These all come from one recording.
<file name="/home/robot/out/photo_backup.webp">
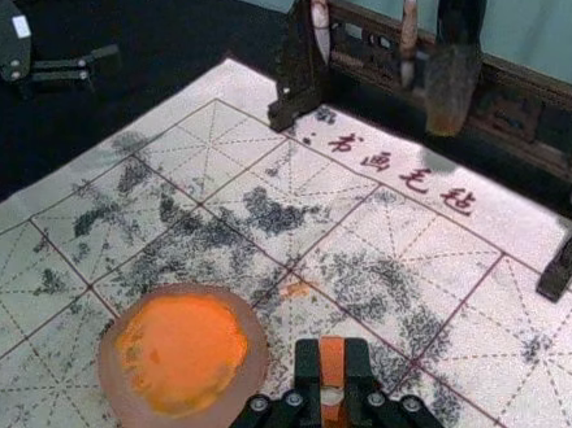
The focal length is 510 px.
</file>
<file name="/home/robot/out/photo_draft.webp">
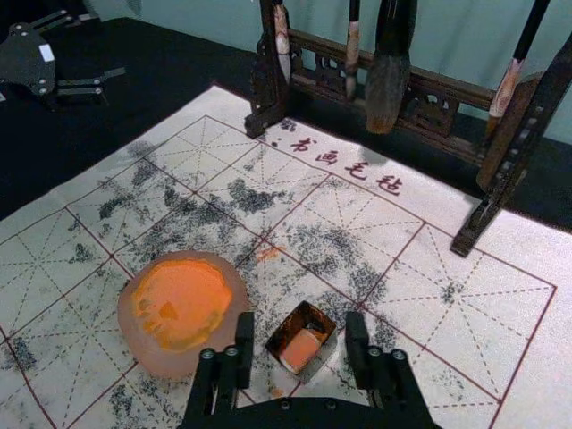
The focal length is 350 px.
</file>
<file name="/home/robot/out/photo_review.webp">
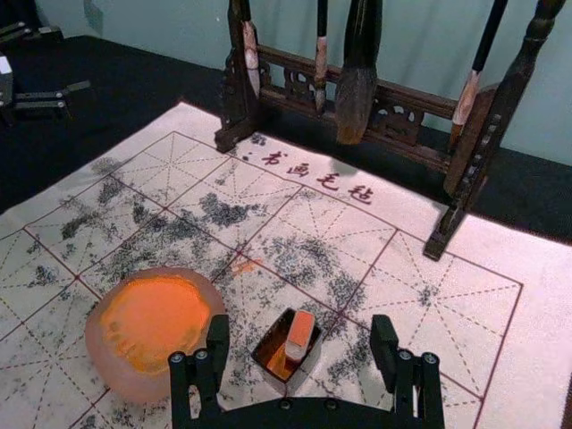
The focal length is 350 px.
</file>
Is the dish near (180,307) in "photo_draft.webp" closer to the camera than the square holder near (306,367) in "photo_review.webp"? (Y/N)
N.
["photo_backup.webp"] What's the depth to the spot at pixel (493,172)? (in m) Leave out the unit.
0.37
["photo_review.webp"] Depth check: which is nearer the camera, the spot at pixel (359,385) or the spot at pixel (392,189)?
spot at pixel (359,385)
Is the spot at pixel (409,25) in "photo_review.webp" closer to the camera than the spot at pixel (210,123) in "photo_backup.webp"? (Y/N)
Y.
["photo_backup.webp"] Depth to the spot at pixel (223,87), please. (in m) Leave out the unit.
0.50
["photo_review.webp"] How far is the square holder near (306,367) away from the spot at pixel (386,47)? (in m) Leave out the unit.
0.34
